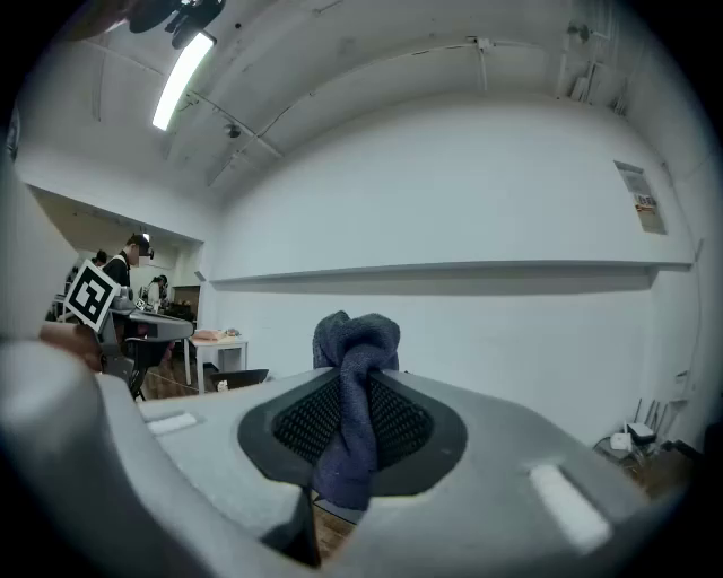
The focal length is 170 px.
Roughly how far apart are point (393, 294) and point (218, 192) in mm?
3531

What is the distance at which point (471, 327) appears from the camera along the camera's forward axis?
2.759 ft

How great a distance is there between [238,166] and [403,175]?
2497mm

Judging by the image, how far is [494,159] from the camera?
2.403 feet

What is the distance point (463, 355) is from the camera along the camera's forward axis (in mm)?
838

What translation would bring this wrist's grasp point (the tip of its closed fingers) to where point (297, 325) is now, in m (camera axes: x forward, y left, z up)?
(1.315, 0.521, -0.290)

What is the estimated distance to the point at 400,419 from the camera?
69 mm

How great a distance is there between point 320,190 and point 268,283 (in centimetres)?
107.8

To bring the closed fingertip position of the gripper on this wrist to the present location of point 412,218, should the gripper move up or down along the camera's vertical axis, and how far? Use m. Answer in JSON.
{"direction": "up", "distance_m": 0.448}

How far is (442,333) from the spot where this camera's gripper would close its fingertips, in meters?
0.970

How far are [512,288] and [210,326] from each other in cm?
371.4

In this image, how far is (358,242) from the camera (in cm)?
106.5

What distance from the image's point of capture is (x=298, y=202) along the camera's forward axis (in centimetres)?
141.9

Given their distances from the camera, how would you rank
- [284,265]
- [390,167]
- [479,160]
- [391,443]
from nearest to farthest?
[391,443]
[479,160]
[390,167]
[284,265]

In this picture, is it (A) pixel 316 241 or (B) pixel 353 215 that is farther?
(A) pixel 316 241

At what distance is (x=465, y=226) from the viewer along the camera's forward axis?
78.5cm

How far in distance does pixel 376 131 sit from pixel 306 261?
127.0 centimetres

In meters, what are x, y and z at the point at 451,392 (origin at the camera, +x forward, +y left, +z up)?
(0.069, -0.045, -0.051)

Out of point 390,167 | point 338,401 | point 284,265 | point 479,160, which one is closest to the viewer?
point 338,401

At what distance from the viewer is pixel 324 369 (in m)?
0.100

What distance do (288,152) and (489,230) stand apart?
233.6cm

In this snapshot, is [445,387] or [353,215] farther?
[353,215]

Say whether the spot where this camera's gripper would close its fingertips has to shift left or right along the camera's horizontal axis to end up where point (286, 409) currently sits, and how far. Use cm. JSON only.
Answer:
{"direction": "left", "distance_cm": 2.2}

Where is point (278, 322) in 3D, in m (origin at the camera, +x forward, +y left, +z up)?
(1.544, 0.771, -0.348)

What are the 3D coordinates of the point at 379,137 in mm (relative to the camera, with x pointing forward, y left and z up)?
(1139, -172, 1236)

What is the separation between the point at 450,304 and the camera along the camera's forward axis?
0.913m

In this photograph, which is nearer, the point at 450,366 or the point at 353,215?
the point at 450,366
